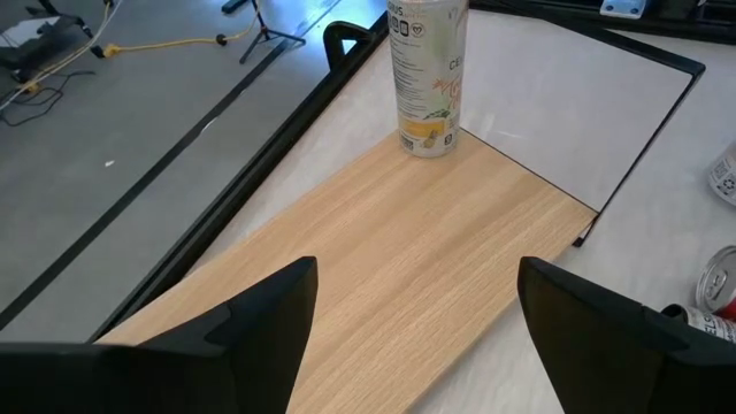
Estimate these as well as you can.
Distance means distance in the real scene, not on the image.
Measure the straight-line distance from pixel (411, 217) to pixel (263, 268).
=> 5.2 inches
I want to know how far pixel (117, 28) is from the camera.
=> 99.8 inches
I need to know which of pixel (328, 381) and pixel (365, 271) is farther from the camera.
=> pixel (365, 271)
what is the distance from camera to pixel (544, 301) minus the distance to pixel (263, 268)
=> -8.7 inches
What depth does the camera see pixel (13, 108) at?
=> 83.8 inches
